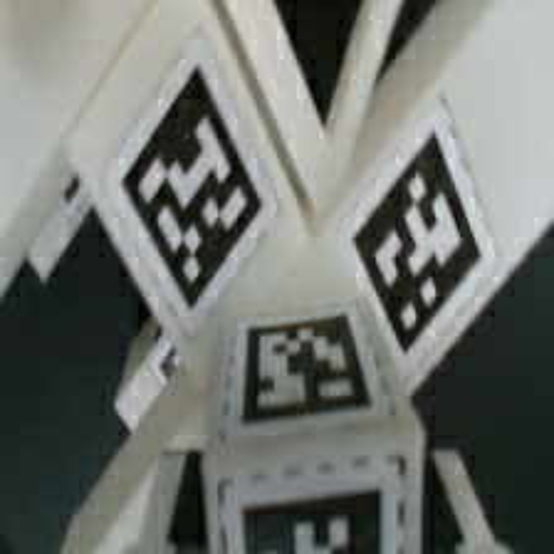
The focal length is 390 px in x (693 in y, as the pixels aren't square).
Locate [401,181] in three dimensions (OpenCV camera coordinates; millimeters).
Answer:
(27, -11, 86)

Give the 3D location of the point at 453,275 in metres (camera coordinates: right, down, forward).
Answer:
(0.040, 0.000, 0.091)

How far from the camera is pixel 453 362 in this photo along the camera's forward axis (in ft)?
0.624

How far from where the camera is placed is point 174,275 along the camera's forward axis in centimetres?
8.4

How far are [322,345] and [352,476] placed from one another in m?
0.017

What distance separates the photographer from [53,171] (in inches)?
3.15

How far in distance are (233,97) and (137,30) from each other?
0.064ft

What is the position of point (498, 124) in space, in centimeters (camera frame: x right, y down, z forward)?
(4.7, -1.8, 8.5)

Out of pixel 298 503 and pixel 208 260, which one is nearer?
pixel 298 503

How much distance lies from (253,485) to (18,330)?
169mm

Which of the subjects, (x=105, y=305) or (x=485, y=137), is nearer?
(x=485, y=137)

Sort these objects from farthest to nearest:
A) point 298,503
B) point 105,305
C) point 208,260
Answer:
point 105,305 → point 208,260 → point 298,503

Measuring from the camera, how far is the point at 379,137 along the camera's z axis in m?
0.088

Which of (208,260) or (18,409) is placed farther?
(18,409)

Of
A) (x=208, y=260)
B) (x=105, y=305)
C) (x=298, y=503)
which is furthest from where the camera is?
(x=105, y=305)

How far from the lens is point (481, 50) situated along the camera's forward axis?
0.083 m

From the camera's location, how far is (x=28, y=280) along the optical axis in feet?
0.584

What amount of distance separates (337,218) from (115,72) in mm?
48

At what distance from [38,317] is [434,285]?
174 millimetres

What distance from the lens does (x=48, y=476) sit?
19.6 cm

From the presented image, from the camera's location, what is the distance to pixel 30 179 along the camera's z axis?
0.255 ft

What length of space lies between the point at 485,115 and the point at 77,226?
16.1 cm

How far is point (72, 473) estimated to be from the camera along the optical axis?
0.196 metres
